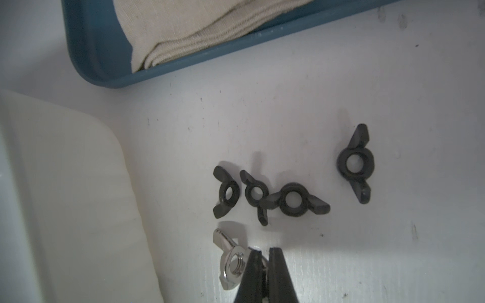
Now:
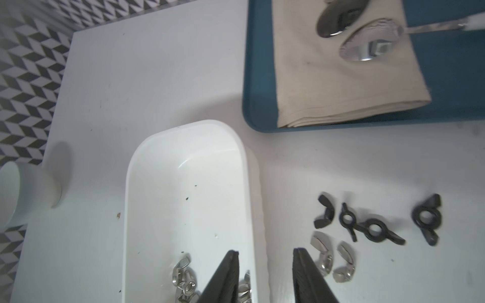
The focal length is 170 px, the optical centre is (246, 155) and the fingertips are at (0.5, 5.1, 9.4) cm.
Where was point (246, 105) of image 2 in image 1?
[80, 49]
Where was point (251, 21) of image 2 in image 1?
out of view
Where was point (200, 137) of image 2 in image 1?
out of view
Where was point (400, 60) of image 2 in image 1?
out of view
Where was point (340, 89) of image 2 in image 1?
out of view
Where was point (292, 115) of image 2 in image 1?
[144, 44]
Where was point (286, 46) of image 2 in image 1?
out of view
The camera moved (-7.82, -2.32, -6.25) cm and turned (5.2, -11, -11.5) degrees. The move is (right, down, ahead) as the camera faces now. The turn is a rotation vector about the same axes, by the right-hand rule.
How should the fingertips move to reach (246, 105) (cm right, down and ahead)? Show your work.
In image 1: (80, 49)
Lens distortion: small
Corrected for the turn = (80, 49) rotated by (-5.2, 11, 11.5) degrees = (158, 59)
Disparity in x = 158 - 246 = -88 px
Pixels from centre = 158 - 246 = -88 px
Depth = (focal length * move right - pixels from centre * move ahead) / disparity = (170 * (-7.82) - (-88) * (-6.25)) / (-88) = (-1329.4 - 550) / (-88) = -1879.4 / (-88) = 21.4 cm
Right of the camera ~ 0.0 cm
Down from the camera ~ -5.9 cm
From the fingertips = (right, down, depth) - fingertips = (0.0, -5.9, 21.4) - (0.5, 5.1, 9.4) = (-0.5, -11.0, 12.0) cm
Between the fingers? no
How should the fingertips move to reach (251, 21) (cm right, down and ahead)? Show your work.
In image 1: out of view, so can't triangulate
Depth by eye ~ 23.1 cm
Right of the camera ~ 0.7 cm
Down from the camera ~ -17.0 cm
From the fingertips = (right, down, depth) - fingertips = (0.7, -17.0, 23.1) - (0.5, 5.1, 9.4) = (0.2, -22.1, 13.7) cm
Between the fingers? no
